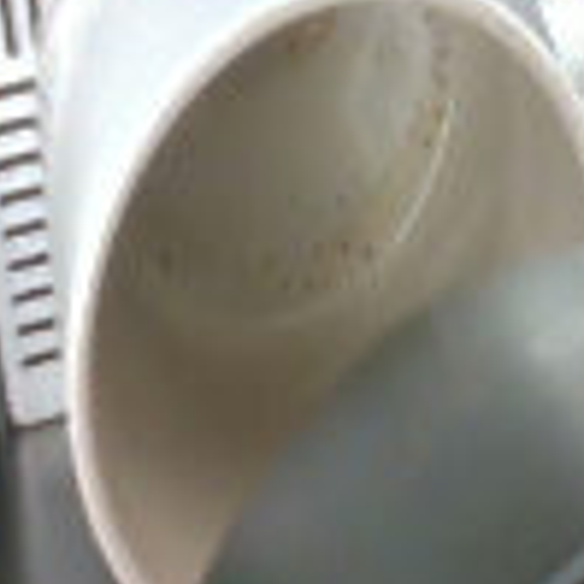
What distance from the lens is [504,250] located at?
291 millimetres

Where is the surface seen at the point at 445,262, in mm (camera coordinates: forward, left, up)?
(315, -34, 4)

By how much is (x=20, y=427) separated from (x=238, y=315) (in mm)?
56

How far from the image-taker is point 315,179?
32.4cm

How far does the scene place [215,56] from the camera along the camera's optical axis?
0.221m

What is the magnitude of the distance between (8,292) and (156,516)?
7.8 cm

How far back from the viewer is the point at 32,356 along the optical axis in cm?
33.5

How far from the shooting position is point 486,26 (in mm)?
228

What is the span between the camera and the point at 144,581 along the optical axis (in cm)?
25.3

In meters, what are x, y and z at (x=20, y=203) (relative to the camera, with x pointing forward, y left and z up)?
(0.320, 0.059, 0.013)

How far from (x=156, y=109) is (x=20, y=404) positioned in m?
0.127

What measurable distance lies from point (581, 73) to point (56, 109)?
11.1 cm

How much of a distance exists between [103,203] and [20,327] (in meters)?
0.109

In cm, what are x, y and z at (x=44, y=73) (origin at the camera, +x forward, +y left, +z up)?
(29.8, 5.1, 3.0)

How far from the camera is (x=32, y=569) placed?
311mm

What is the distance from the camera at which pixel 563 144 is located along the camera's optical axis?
0.247m

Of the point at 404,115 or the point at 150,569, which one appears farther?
the point at 404,115

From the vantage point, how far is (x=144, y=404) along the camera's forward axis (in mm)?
283

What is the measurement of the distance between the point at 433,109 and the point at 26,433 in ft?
0.353
